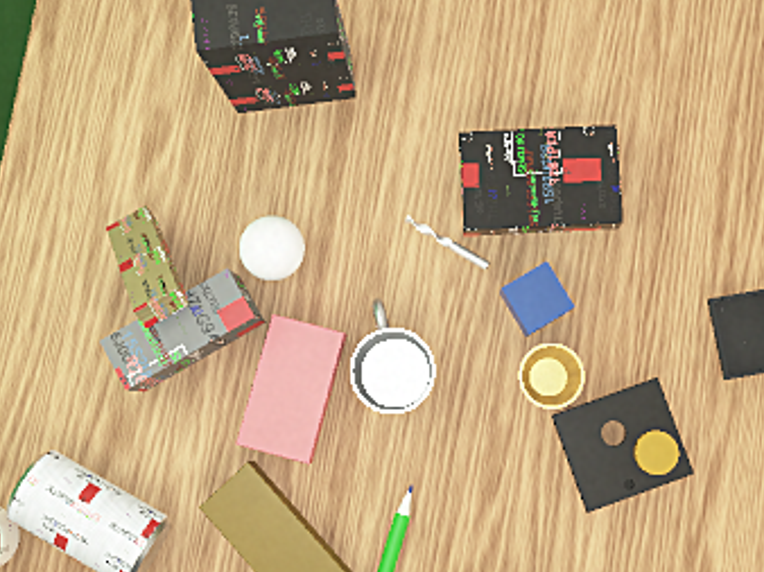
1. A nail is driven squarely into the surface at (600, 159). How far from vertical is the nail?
0 degrees
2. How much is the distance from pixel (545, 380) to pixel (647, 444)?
0.102 meters
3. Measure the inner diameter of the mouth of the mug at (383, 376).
0.065 meters
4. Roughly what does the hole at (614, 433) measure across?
0.022 meters
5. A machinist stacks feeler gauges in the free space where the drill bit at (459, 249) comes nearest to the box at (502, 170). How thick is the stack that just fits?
0.008 meters
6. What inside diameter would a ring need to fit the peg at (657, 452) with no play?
0.037 meters
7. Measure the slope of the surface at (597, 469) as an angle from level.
0 degrees
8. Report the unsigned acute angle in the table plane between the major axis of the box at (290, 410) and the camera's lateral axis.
75 degrees
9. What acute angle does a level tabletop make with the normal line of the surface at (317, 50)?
0 degrees
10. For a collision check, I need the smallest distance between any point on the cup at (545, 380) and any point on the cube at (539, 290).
0.012 meters
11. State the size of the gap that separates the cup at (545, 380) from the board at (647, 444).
0.009 meters
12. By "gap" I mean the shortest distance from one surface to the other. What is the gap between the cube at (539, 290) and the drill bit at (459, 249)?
0.023 meters
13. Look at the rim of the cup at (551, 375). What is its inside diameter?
0.050 meters
